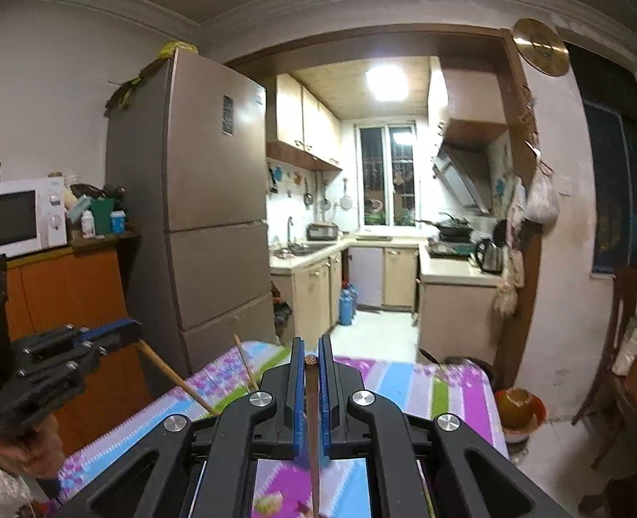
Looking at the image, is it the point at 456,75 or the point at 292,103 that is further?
the point at 292,103

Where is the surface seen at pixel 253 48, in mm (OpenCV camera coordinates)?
(-376, -1270, 1289)

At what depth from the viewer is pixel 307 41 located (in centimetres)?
118.8

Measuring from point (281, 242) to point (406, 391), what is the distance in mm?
2260

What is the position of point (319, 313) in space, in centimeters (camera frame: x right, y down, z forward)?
(1.0, 45.1, 228.0)

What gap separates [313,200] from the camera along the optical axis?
341.2cm

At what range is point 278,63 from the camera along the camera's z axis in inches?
54.27

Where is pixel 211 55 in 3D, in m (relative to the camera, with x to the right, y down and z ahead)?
(-0.694, -1.365, 1.385)

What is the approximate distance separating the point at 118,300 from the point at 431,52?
196.9 cm

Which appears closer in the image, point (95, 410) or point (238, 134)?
point (95, 410)

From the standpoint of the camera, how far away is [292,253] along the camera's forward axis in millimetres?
2319

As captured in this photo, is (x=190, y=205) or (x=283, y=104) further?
(x=283, y=104)

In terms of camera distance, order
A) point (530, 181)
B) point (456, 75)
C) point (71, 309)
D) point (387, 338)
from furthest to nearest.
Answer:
1. point (387, 338)
2. point (456, 75)
3. point (530, 181)
4. point (71, 309)

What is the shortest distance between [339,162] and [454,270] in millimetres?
2156

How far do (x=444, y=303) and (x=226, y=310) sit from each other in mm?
1156

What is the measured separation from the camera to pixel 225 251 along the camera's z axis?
106.1 cm

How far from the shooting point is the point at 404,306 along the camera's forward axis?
2.992 m

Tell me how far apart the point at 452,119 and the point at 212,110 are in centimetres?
123.4

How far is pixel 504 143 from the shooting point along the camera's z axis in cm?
133.7

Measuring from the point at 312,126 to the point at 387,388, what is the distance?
7.819 ft

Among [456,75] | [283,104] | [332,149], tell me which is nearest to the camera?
[456,75]

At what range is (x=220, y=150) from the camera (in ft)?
3.244

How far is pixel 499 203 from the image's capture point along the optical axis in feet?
5.253
